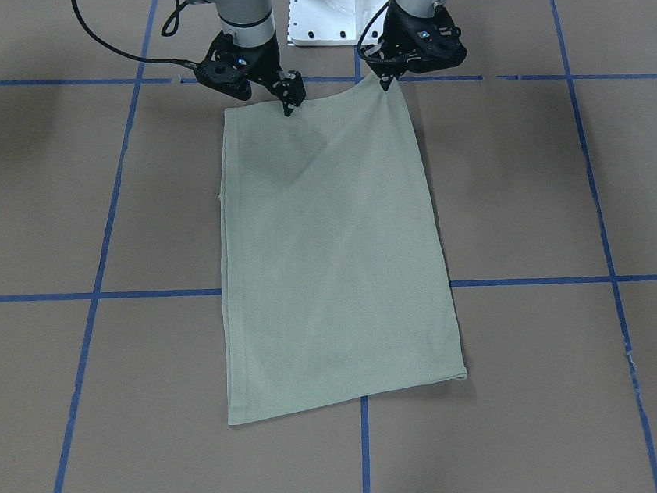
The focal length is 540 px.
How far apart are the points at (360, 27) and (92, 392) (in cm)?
73.9
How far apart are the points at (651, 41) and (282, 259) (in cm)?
83.4
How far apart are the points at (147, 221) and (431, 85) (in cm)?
54.6
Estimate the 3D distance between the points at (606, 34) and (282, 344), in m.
0.85
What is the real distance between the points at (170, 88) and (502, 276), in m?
0.67
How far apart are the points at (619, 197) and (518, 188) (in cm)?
17.3
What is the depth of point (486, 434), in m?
0.75
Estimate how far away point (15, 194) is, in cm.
87.5
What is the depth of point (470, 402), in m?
0.77
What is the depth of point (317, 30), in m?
1.03
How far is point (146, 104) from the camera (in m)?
0.96
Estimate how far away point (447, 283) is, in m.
0.83
